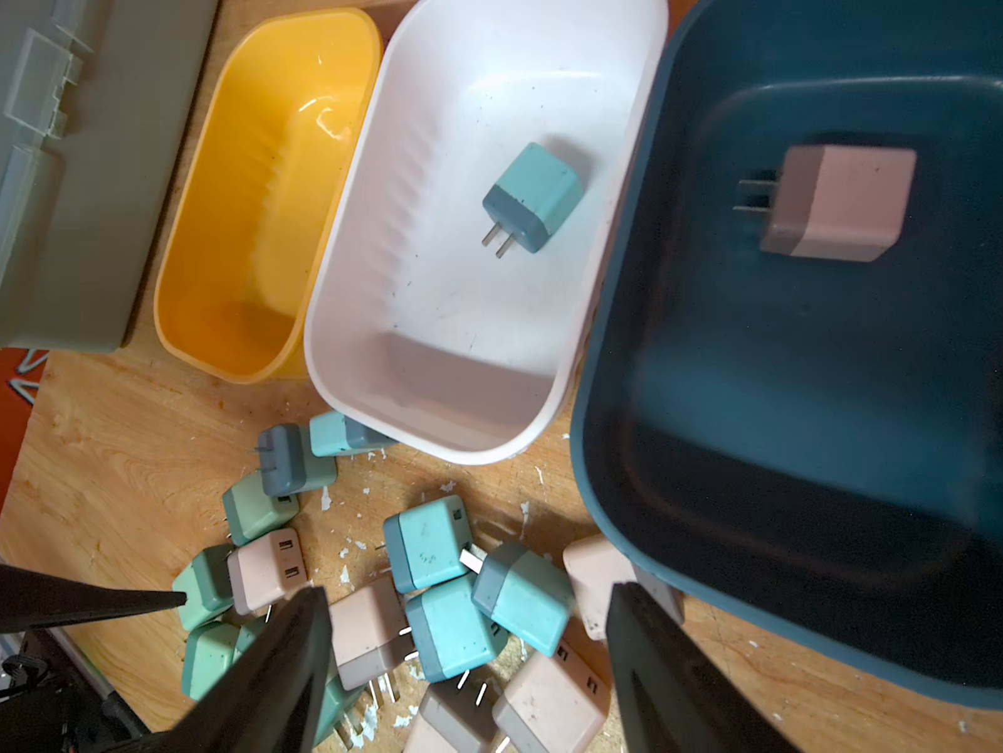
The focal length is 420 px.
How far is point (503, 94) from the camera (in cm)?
29.5
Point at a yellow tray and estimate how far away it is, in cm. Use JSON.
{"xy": [299, 76], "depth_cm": 35.8}
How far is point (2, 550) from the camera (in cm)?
50.2
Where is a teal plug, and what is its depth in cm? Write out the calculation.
Location: (533, 197)
Edge pixels: (497, 182), (557, 230)
Size in the image = sqrt((557 - 497)^2 + (230 - 182)^2) = 77 px
Physical size: about 4.5 cm
Distance = focal length * physical size / size in the image = 420 * 4.5 / 77 = 24.5 cm
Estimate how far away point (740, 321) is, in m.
0.214
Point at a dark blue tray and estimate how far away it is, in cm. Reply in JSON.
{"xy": [829, 419], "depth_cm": 19.4}
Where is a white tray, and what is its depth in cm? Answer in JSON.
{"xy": [445, 333], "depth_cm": 28.7}
